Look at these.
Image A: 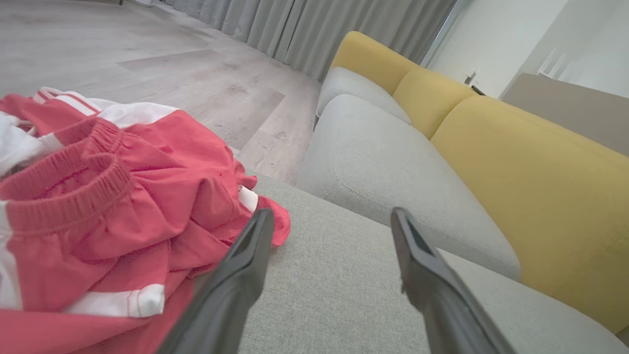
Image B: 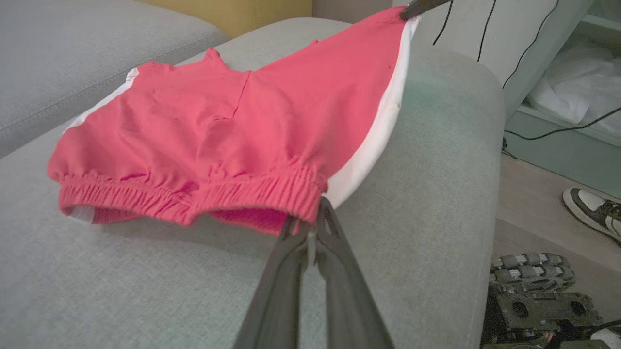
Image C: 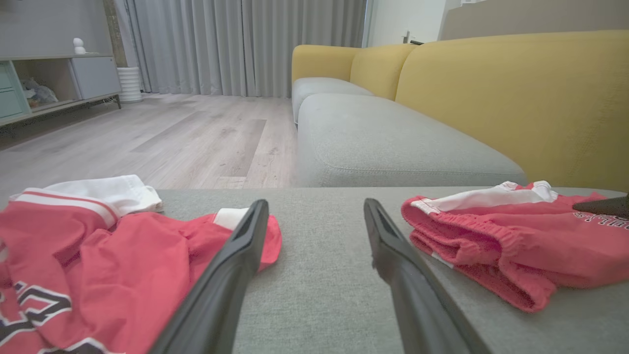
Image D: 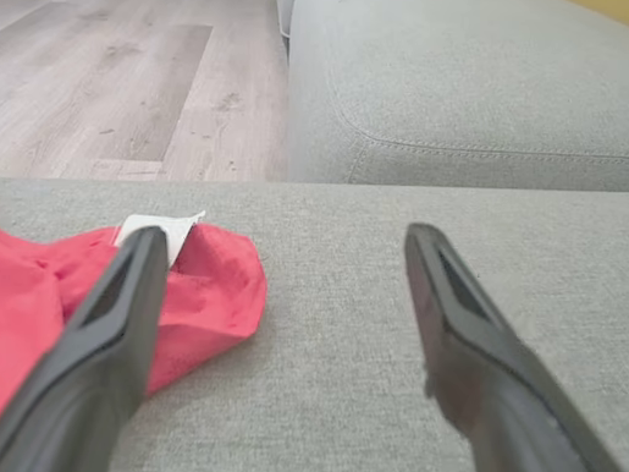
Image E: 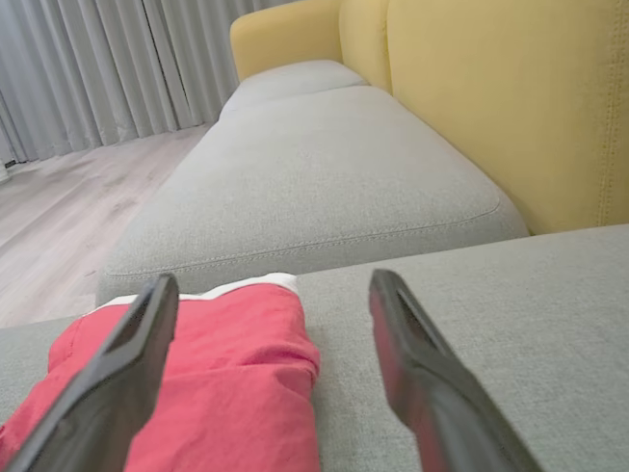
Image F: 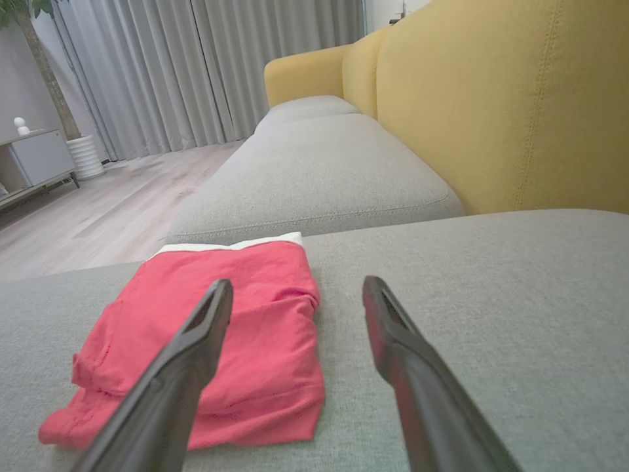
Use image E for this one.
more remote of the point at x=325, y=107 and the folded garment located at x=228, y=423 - the point at x=325, y=107
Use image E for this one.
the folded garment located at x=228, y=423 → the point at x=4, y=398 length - 0.2 meters
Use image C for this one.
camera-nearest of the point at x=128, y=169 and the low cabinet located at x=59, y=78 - the point at x=128, y=169
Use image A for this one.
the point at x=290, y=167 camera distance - 1.3 meters
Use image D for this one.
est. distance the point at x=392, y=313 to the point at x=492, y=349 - 0.2 meters
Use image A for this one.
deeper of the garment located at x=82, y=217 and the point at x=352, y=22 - the point at x=352, y=22
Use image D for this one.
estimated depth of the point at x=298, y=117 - 0.8 meters
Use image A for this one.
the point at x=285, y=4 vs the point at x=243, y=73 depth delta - 1.0 meters
